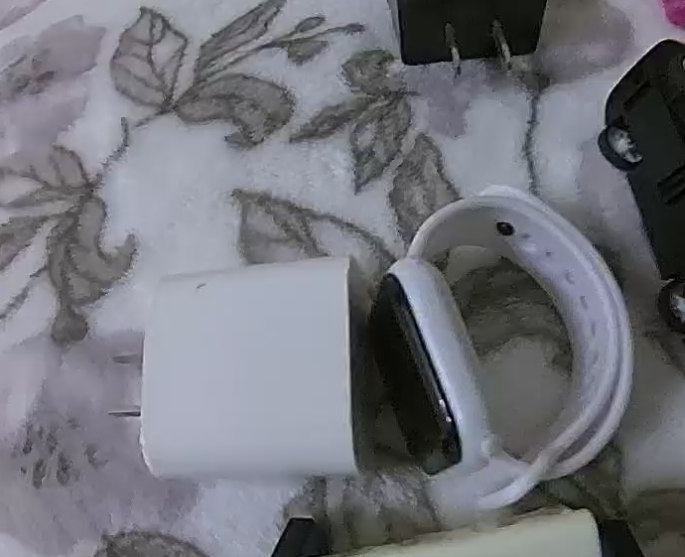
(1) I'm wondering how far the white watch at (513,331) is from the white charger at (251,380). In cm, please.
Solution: Around 5.9cm, point to point.
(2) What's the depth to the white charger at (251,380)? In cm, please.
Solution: The depth is 10.9cm.
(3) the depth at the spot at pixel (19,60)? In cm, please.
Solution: Its depth is about 19.5cm.
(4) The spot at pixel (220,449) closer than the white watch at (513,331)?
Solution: Yes
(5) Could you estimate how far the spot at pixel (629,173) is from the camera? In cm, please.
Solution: I'd say 13.7cm.
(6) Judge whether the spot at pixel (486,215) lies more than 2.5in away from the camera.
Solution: Yes
